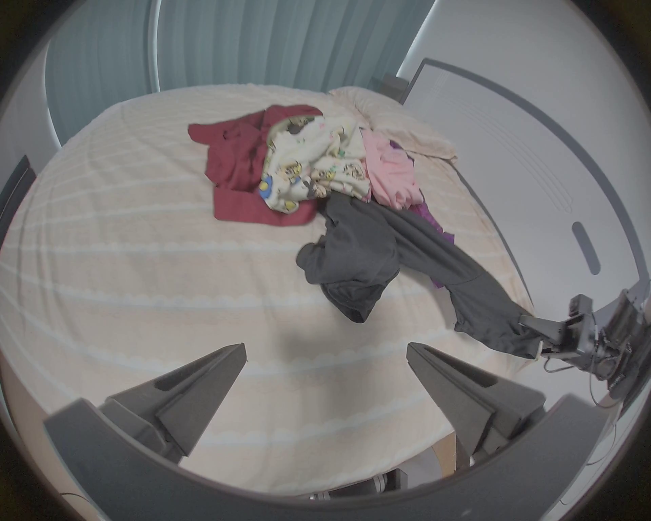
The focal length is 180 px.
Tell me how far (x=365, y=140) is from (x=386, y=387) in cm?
39.1

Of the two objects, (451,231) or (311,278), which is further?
(451,231)

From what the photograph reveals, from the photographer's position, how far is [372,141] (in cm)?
28.8

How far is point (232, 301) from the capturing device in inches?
7.63

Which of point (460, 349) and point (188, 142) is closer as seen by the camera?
point (460, 349)

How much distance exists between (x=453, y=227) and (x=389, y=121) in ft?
1.47

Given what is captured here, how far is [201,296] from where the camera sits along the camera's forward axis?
185 millimetres

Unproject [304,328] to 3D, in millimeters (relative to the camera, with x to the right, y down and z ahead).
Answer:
(-24, 82, 201)

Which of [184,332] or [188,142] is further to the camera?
[188,142]

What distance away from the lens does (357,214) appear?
233 millimetres

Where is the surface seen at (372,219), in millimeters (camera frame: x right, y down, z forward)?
(65, -55, 234)

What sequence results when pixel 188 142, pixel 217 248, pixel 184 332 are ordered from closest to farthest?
pixel 184 332 < pixel 217 248 < pixel 188 142

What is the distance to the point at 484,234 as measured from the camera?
1.485 feet

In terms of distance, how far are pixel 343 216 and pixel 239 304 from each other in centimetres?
17.3

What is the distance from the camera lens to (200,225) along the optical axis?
0.745ft

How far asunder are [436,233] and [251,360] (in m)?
0.30

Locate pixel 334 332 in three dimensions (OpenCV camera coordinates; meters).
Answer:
(0.012, 0.090, 0.207)

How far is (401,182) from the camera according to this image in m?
0.33

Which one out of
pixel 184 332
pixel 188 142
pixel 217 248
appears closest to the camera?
pixel 184 332

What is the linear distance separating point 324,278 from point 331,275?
10mm

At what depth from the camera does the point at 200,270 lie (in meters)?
0.20

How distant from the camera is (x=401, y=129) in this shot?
52.7cm

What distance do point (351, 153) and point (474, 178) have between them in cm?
64.2
